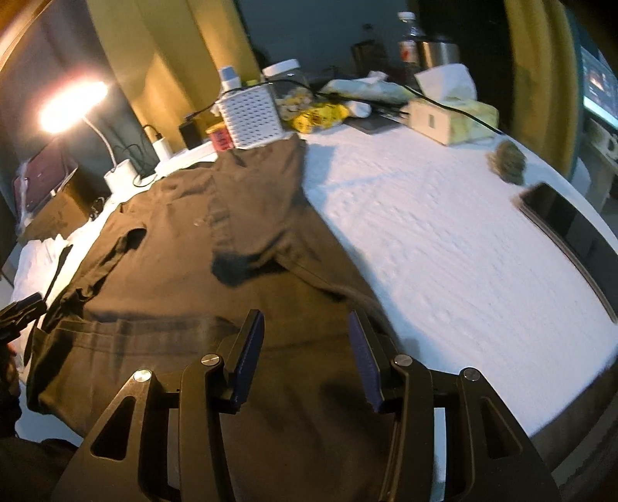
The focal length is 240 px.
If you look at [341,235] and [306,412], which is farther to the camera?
[341,235]

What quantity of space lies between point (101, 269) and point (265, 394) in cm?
32.3

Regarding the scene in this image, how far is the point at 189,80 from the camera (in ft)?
1.272

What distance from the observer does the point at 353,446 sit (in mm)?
91

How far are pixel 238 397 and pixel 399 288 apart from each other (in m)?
0.123

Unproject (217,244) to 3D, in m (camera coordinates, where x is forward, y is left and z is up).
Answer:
(0.229, 0.087, 0.009)

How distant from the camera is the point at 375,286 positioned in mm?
158

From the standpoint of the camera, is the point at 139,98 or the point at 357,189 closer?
the point at 357,189

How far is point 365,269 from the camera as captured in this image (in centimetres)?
17.0

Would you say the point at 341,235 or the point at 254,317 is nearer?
the point at 254,317

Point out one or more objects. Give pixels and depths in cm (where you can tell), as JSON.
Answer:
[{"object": "tissue box", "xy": [452, 116], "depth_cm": 22.4}, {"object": "lit lamp", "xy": [73, 104]}, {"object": "white perforated basket", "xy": [251, 116], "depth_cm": 37.7}, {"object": "red can", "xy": [220, 139], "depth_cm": 42.9}, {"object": "dark phone", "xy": [560, 216]}, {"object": "white table cover", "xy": [444, 251], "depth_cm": 15.9}]

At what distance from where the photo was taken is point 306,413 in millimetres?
110

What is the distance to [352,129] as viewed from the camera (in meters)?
0.364

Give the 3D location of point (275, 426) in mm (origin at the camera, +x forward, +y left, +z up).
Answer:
(108, 16, -98)

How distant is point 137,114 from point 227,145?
0.918 ft

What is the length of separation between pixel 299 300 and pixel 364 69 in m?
0.764

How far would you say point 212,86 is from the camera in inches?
16.76

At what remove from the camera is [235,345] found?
0.088m
